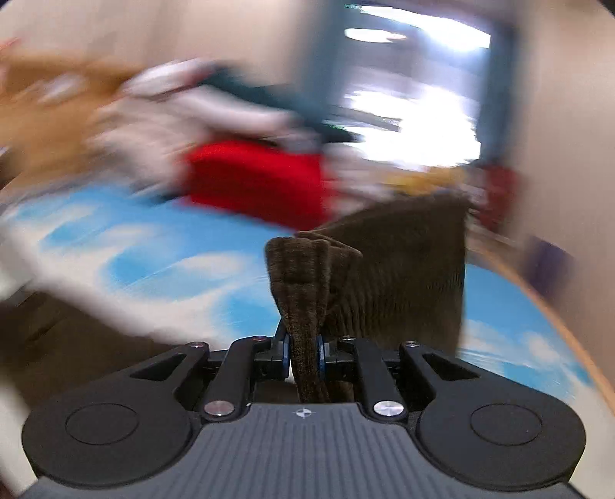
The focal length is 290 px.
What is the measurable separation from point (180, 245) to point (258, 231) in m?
0.284

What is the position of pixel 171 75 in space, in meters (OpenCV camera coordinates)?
(-0.579, -0.792, 0.963)

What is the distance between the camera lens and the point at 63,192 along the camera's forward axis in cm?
84.0

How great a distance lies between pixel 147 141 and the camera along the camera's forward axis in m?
0.970

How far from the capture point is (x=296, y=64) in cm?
156.6

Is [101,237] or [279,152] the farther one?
[279,152]

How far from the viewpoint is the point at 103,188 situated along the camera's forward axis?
3.226 ft

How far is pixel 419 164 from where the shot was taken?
2074mm

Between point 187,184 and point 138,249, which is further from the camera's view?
point 187,184

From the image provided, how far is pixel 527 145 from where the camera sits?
3.779 ft

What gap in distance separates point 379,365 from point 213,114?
1167 millimetres

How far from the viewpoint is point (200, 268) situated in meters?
0.608

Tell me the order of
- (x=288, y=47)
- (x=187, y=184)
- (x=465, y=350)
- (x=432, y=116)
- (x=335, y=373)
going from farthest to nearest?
(x=432, y=116) > (x=288, y=47) > (x=187, y=184) > (x=465, y=350) > (x=335, y=373)

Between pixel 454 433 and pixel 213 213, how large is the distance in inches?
40.10

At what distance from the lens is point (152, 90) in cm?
96.2

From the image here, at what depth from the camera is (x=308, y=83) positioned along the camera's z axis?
1.815m

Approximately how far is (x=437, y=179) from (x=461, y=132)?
0.819 m

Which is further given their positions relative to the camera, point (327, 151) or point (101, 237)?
point (327, 151)

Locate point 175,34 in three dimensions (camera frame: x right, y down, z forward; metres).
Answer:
(-0.835, -1.437, 1.285)

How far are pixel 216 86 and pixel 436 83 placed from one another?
5.690 feet

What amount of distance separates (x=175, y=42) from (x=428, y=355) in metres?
2.054

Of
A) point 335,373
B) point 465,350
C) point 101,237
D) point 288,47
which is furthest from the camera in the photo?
point 288,47

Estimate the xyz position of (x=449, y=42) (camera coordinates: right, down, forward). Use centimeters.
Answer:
(113.4, -171.4, 159.0)
